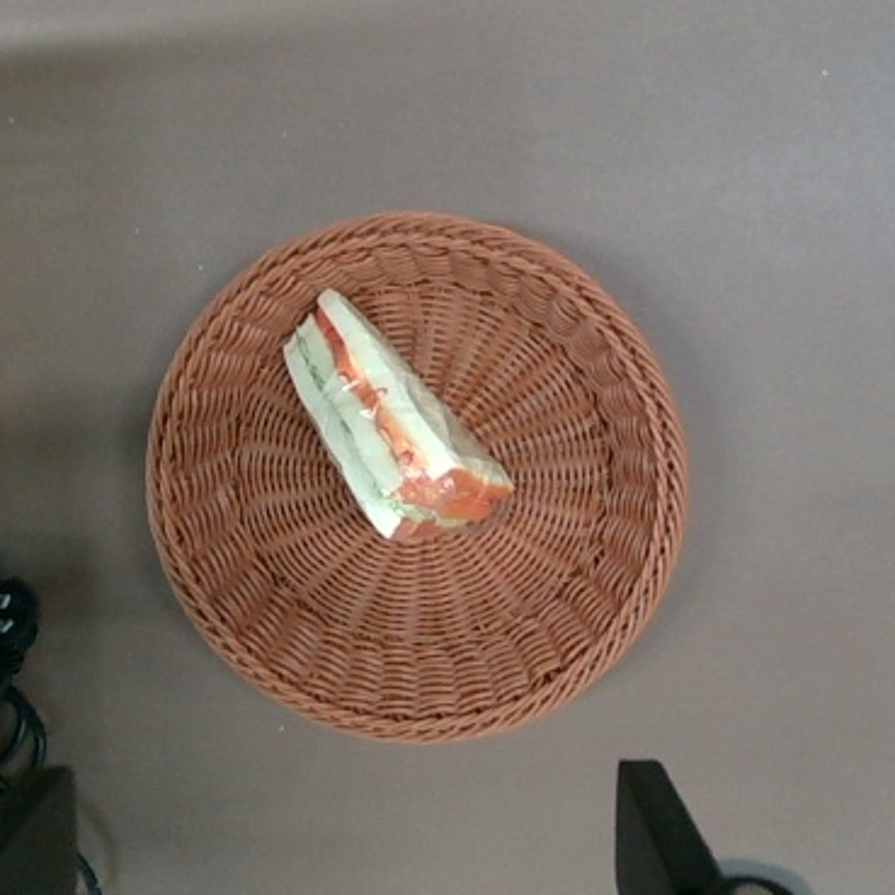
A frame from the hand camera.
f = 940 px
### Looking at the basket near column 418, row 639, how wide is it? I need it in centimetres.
29.0

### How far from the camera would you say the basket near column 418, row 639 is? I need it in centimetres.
56.3

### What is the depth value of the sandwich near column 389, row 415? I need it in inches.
17.8

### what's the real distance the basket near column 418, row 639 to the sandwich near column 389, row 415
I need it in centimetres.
17.6

